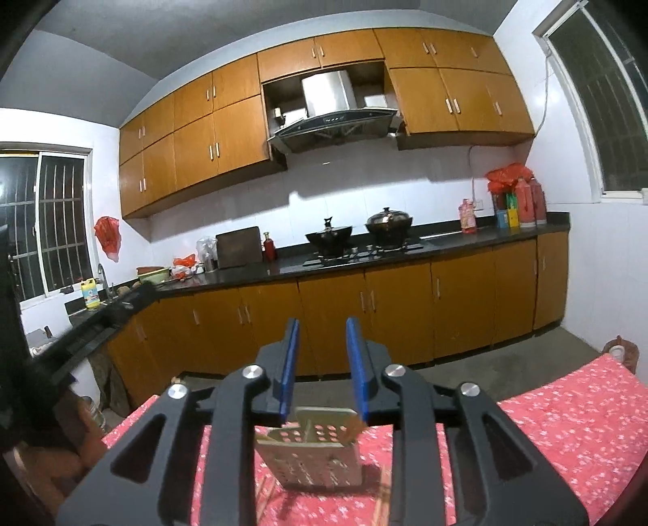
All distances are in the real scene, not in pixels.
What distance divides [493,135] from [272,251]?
76.44 inches

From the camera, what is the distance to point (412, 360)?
1406mm

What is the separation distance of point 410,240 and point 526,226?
91.2 centimetres

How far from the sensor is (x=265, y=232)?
194.1 centimetres

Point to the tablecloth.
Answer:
(567,425)

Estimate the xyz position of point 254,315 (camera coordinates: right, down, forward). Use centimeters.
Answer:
(-42.3, 32.1, 147.6)

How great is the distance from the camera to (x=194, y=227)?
206.3 centimetres

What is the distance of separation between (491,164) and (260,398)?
7.449 ft

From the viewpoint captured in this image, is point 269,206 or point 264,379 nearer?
point 264,379

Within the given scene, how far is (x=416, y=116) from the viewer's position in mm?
1327

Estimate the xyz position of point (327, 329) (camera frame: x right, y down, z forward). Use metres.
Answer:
(0.026, 0.388, 1.427)

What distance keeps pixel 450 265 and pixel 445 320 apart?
331mm

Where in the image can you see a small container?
(618, 352)

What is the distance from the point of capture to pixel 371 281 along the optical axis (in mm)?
1346

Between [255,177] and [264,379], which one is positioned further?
[255,177]

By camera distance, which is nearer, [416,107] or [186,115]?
[416,107]

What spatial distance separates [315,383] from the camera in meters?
1.488

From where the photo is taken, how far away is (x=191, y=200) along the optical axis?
2030 millimetres

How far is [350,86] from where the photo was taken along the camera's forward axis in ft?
4.605
